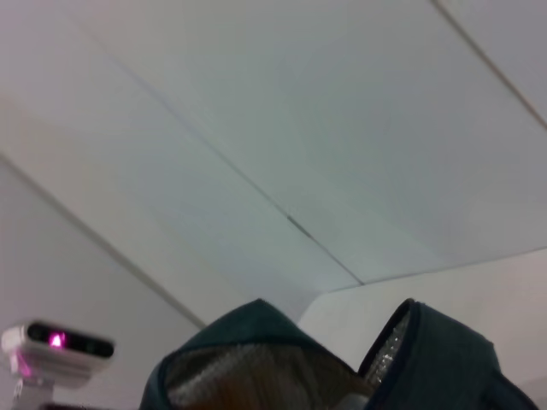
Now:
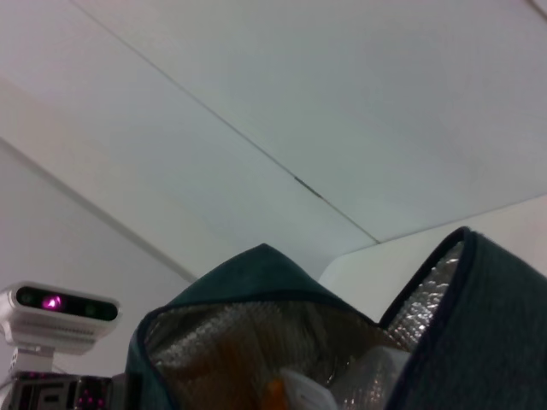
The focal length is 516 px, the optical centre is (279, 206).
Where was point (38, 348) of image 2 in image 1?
[40, 381]
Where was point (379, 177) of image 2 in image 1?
[367, 224]
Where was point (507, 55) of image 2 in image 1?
[484, 129]
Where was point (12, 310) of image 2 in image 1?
[21, 344]
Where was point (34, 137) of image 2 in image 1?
[33, 162]
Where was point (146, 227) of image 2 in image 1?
[137, 254]
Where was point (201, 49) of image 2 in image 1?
[206, 100]
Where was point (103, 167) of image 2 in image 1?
[100, 196]
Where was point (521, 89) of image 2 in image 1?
[497, 158]
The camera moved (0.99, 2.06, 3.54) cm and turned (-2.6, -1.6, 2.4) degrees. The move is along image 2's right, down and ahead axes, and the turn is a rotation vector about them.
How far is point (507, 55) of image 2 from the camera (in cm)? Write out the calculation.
Match in image 1: (484, 129)
Lens distortion: small
Without the rotation = (484, 129) rotated by (2.6, 1.6, -2.4) degrees = (499, 95)
Shift in y = 95 − 55 = 40 px
Pixels from centre = 95 − 206 = -111 px
Depth = (focal length × move down − pixels from centre × move ahead) / shift = (516 × 2.06 − (-111) × 3.54) / 40 = (1062.96 − (-392.94)) / 40 = 1455.9 / 40 = 36.4 cm
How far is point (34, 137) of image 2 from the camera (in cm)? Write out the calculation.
Match in image 1: (33, 162)
Lens distortion: small
Without the rotation = (33, 162) rotated by (2.6, 1.6, -2.4) degrees = (47, 149)
Shift in x = 47 − 34 = 13 px
Pixels from centre = 47 − 279 = -232 px
Depth = (focal length × move right − pixels from centre × move ahead) / shift = (516 × 0.99 − (-232) × 3.54) / 13 = (510.84 − (-821.28)) / 13 = 1332.12 / 13 = 102.5 cm
